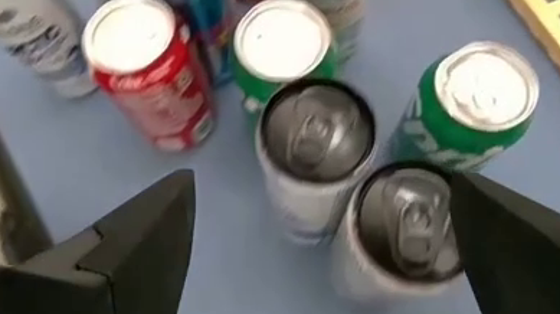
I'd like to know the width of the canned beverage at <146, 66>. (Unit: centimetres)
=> 6.0 cm.
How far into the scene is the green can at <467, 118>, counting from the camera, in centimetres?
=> 24.4 cm.
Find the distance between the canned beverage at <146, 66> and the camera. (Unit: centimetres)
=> 26.8 cm.
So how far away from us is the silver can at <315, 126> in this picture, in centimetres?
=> 21.1 cm.
